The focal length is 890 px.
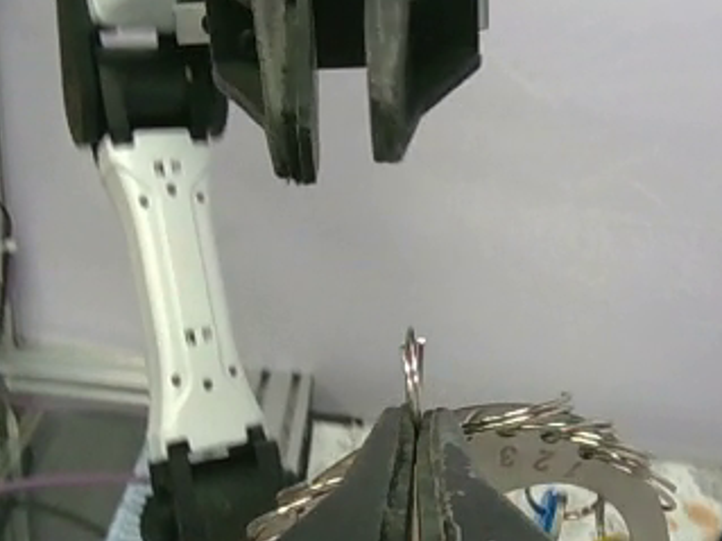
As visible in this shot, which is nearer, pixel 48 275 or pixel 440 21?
pixel 440 21

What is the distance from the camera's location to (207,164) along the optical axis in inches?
22.01

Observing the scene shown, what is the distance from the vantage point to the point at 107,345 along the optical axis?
34.42 inches

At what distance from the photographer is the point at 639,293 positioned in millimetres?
821

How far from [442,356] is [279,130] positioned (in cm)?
72.0

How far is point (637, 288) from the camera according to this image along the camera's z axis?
2.685 feet

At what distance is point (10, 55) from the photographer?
0.746 m

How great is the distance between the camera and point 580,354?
2.797ft

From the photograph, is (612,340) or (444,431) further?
(612,340)

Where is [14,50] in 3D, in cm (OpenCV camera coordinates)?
(-27.9, -17.7, 74.5)

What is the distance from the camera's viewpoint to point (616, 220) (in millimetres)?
791

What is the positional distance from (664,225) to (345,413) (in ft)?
1.182

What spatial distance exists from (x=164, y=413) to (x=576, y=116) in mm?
434

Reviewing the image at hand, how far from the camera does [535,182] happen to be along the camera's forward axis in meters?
0.779

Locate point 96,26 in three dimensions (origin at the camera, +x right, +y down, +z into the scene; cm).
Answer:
(-15.2, -14.0, 52.8)

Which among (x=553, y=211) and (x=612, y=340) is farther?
(x=612, y=340)

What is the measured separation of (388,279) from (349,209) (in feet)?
0.255
